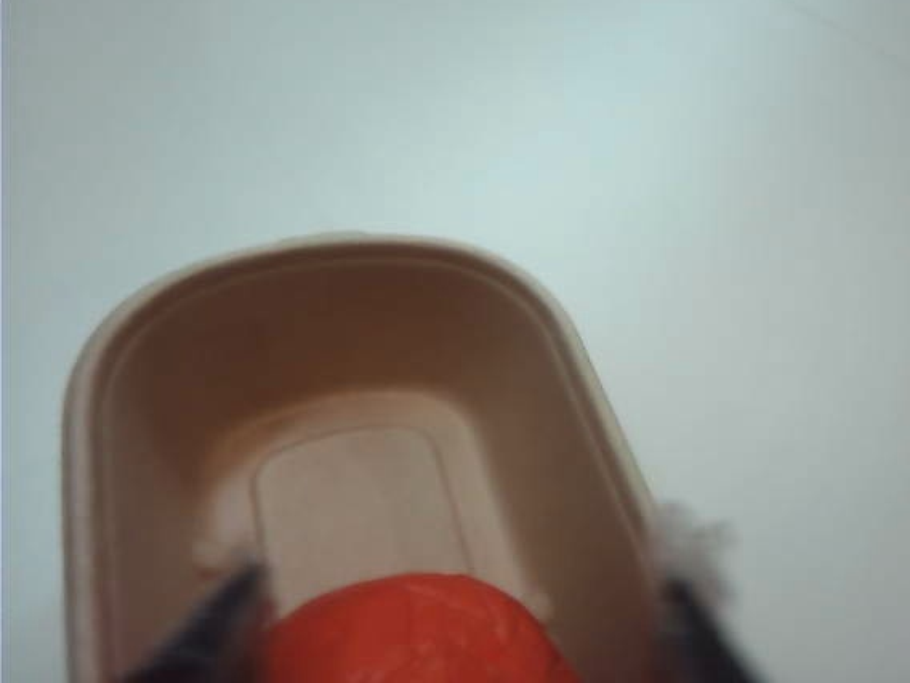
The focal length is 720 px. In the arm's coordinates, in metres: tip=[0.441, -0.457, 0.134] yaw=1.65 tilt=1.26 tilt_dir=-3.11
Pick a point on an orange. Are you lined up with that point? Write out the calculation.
Orange: at (409, 637)
Going straight down, the gripper lands at: (439, 651)
Gap right in the image ≈ -0.005 m
Gap up in the image ≈ 0.002 m
Image right, in the arm's axes = (cos(yaw), sin(yaw)) = (cos(1.65), sin(1.65)) = (-0.079, 0.997)
Image up, in the arm's axes = (-sin(yaw), cos(yaw)) = (-0.997, -0.079)
Move = gap right × image right + gap up × image up = -0.005 × (-0.079, 0.997) + 0.002 × (-0.997, -0.079) = (-0.002, -0.005) m
Target = tip + move = (0.441, -0.457) + (-0.002, -0.005) = (0.439, -0.462) m
Length of the move = √((-0.002)² + (-0.005)²) = 0.005 m
Lined up (within 0.02 m)? 0.005 < 0.02, so yes
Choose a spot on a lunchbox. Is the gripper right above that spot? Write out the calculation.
Lunchbox: at (338, 254)
Going straight down, the gripper lands at: (439, 651)
Gap right in the image ≈ -0.034 m
Gap up in the image ≈ 0.100 m
Image right, in the arm's axes = (cos(yaw), sin(yaw)) = (cos(1.65), sin(1.65)) = (-0.079, 0.997)
Image up, in the arm's axes = (-sin(yaw), cos(yaw)) = (-0.997, -0.079)
Move = gap right × image right + gap up × image up = -0.034 × (-0.079, 0.997) + 0.100 × (-0.997, -0.079) = (-0.097, -0.042) m
Target = tip + move = (0.441, -0.457) + (-0.097, -0.042) = (0.344, -0.499) m
Length of the move = √((-0.097)² + (-0.042)²) = 0.106 m
Lined up (within 0.02 m)? 0.106 ≥ 0.02, so no
